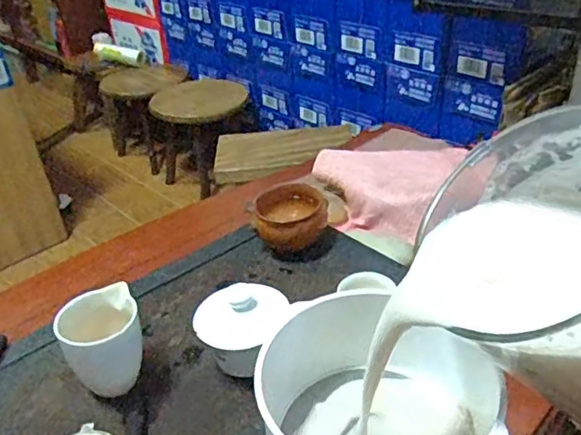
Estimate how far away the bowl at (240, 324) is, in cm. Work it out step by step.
Endpoints: (271, 286), (223, 372)
Real size ≈ 9.5 cm
Size in the image = √((271 − 223)² + (372 − 286)²) = 98 px
Focal length ≈ 550 px
Depth = focal length × real size ÷ size in the image = 550 × 9.5 ÷ 98 = 53.3 cm
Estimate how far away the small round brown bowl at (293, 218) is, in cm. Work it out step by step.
Endpoints: (250, 213), (328, 213)
Real size ≈ 9.8 cm
Size in the image = 328 − 250 = 78 px
Depth = focal length × real size ÷ size in the image = 550 × 9.8 ÷ 78 = 69.1 cm
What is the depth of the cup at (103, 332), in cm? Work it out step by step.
Endpoints: (110, 284), (110, 398)
Real size ≈ 10.9 cm
Size in the image = 398 − 284 = 114 px
Depth = focal length × real size ÷ size in the image = 550 × 10.9 ÷ 114 = 52.6 cm
